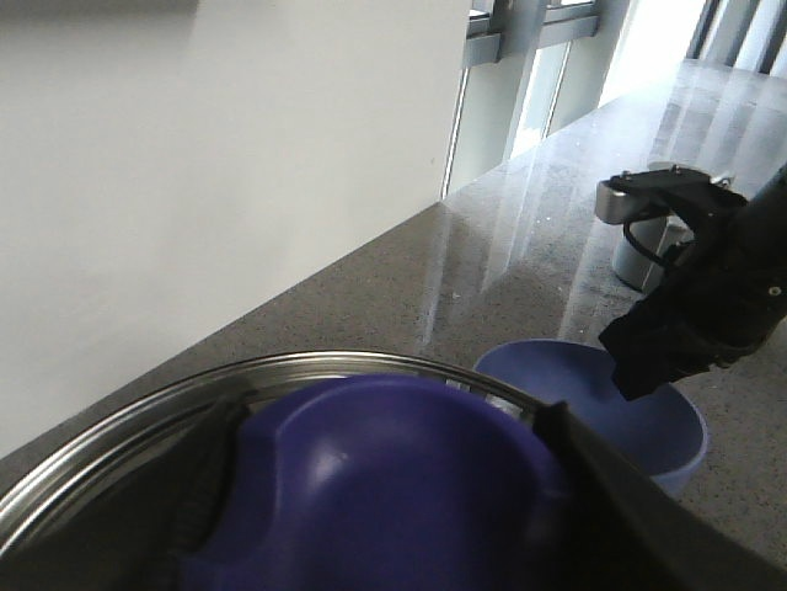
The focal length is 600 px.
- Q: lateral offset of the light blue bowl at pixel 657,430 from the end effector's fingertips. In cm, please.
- 19.1cm to the right to line up with the light blue bowl at pixel 657,430.
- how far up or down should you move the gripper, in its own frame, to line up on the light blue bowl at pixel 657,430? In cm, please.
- In the gripper's own frame, the vertical correction needed to align with the light blue bowl at pixel 657,430 is 18.7cm down.
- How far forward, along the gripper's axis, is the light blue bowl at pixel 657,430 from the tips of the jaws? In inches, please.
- About 10.5in, forward only.
